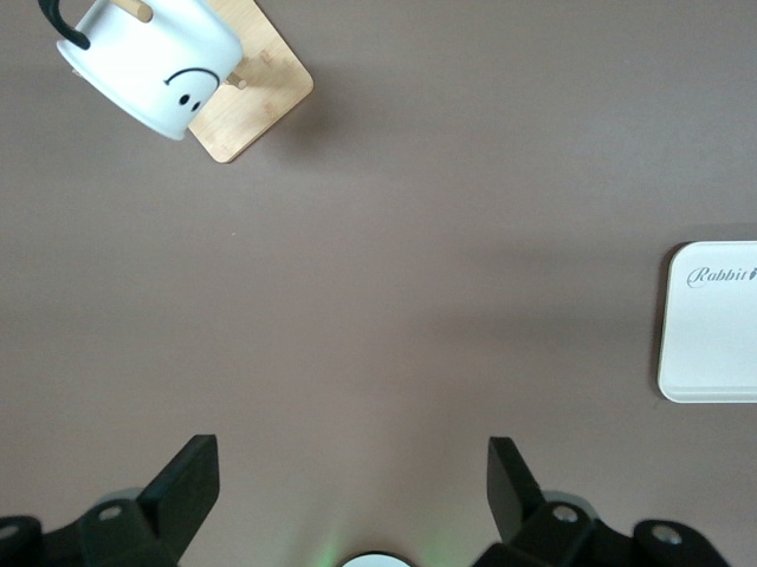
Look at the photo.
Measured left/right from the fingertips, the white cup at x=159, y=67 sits 0.130 m left.
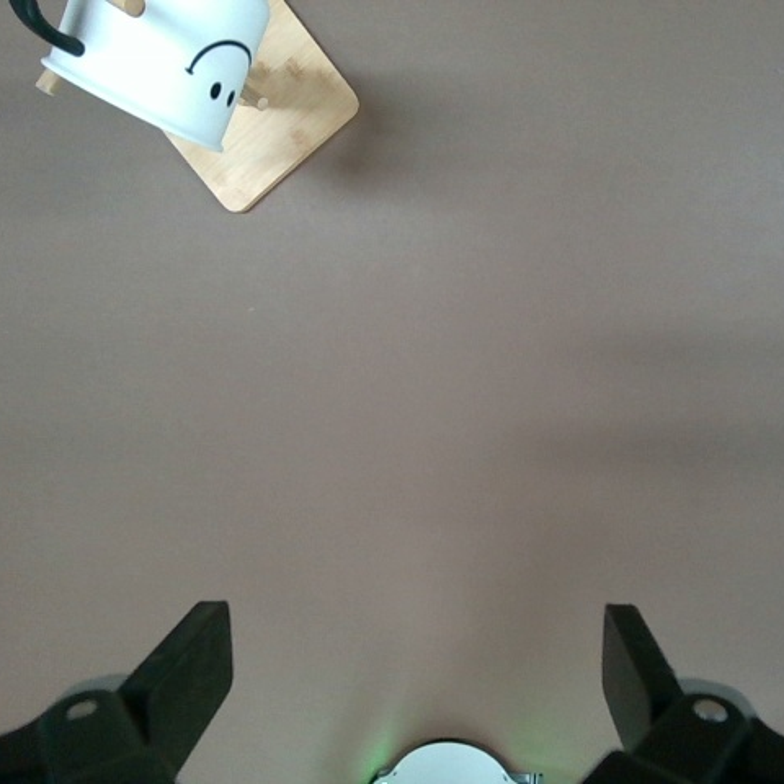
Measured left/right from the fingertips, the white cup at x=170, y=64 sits 0.125 m left.
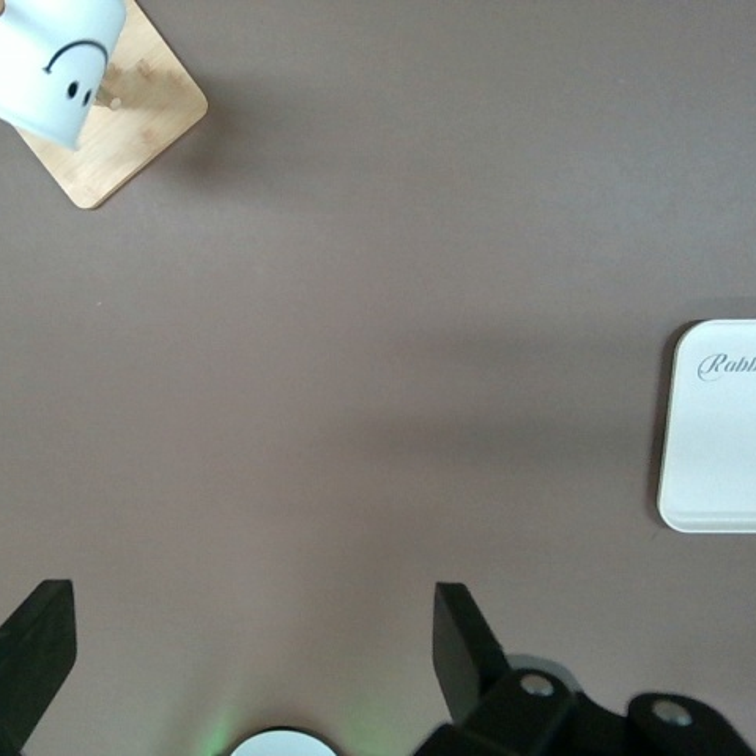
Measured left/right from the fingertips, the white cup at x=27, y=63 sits 0.116 m left.
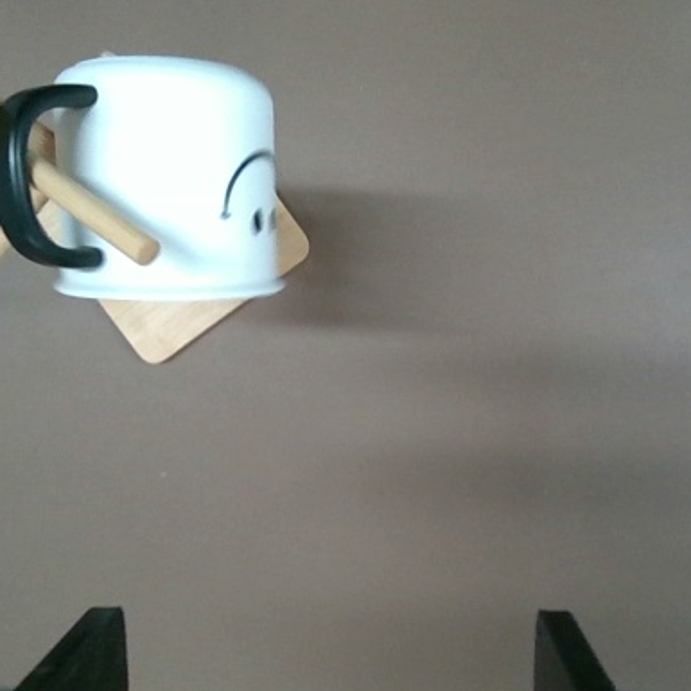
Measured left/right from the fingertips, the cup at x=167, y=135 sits 0.062 m left.
